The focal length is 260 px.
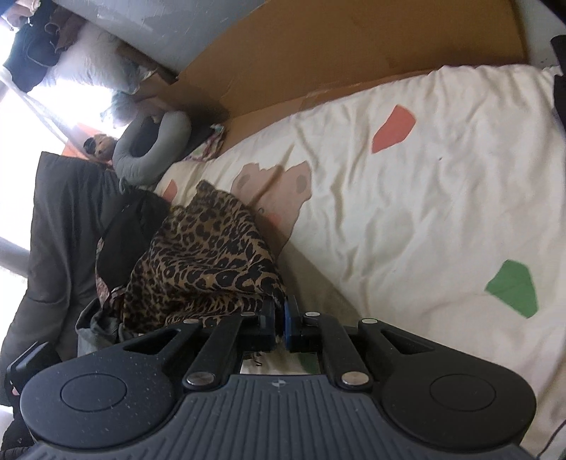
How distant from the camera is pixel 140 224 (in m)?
0.586

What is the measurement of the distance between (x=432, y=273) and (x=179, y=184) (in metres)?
0.629

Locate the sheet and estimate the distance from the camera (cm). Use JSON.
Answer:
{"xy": [425, 212], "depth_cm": 24.3}

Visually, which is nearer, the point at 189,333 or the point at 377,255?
the point at 189,333

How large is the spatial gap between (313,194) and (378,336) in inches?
11.82

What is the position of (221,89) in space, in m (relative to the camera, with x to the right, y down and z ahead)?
(-0.153, -0.399, 0.617)

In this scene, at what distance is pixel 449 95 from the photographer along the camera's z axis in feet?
0.822

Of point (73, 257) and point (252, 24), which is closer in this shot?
point (252, 24)

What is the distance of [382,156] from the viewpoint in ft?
1.005

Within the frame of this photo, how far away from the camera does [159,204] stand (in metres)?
0.639

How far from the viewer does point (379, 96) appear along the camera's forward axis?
1.123 ft

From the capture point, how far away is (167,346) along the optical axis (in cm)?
6.6

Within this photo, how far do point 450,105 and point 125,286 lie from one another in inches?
29.98

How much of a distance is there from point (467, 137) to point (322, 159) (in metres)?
0.213

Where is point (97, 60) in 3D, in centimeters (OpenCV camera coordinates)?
(-54.7, -53.1, 50.9)

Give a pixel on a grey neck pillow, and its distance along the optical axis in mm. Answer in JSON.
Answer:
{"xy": [149, 152], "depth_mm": 661}

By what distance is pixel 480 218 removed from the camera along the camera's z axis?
197 millimetres

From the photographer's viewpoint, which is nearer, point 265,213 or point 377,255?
point 377,255

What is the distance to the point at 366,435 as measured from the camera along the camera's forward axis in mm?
35

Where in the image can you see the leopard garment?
(209,255)
